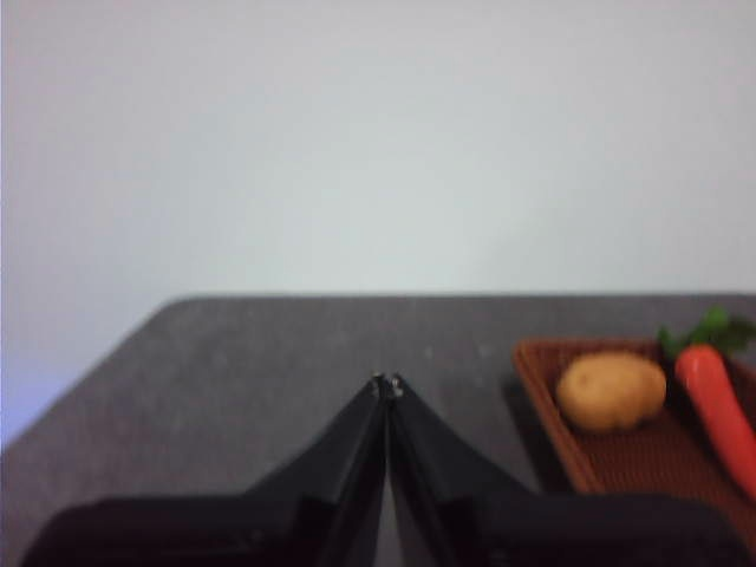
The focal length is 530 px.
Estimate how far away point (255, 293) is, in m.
0.78
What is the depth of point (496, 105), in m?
0.71
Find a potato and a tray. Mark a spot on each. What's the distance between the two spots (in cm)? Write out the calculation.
Potato: pixel (607, 390), depth ≈ 42.7 cm
Tray: pixel (667, 457), depth ≈ 42.0 cm
Offset in the image plane ≈ 6.7 cm
Depth offset = 42.7 − 42.0 = 0.7 cm
Total distance = √(offset in the image plane² + depth offset²) = √(6.7² + 0.7²) = 6.7 cm
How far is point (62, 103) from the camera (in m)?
0.69
